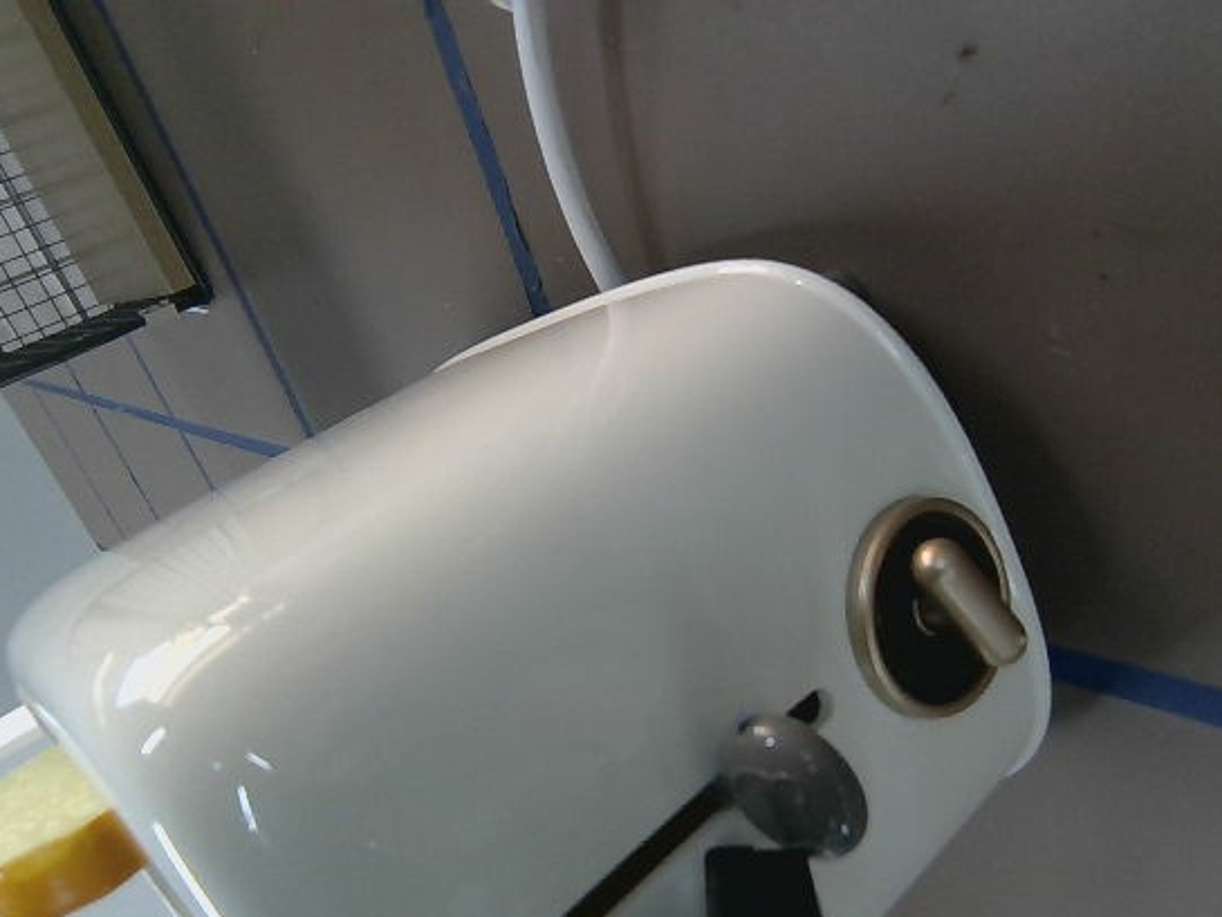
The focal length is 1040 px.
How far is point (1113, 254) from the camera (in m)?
0.174
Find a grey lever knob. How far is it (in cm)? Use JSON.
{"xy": [947, 572], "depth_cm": 18.3}
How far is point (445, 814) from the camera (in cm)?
14.4
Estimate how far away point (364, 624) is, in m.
0.150
